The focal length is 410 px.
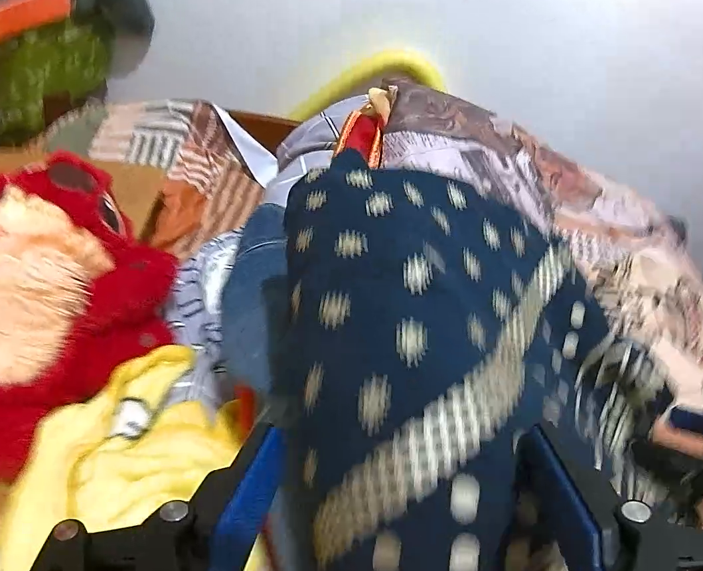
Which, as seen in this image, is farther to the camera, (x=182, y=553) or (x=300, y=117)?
(x=300, y=117)

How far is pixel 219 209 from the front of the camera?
637 mm

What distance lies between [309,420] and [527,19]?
1322 millimetres

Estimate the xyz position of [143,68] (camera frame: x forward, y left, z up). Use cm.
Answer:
(114.8, 74.6, 76.4)

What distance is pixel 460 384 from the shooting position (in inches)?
4.22

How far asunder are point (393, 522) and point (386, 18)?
128.6 cm

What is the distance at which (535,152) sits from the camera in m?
0.572

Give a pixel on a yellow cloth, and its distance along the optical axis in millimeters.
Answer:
(139,461), 208 millimeters

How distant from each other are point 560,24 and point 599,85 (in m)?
0.260

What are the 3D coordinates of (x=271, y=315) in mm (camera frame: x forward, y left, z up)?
(215, 43, -15)

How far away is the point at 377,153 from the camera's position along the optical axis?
1.412 ft

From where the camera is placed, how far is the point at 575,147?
1.240 m

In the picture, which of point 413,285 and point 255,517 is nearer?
point 255,517

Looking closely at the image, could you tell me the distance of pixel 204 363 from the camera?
323mm

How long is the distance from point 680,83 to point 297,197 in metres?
1.566

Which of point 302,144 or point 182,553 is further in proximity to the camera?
point 302,144

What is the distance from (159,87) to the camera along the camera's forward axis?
3.943ft

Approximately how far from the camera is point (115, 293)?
29.9 centimetres

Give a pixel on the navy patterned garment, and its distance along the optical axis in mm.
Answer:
(425, 374), 109 mm

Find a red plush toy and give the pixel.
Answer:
(13,294)
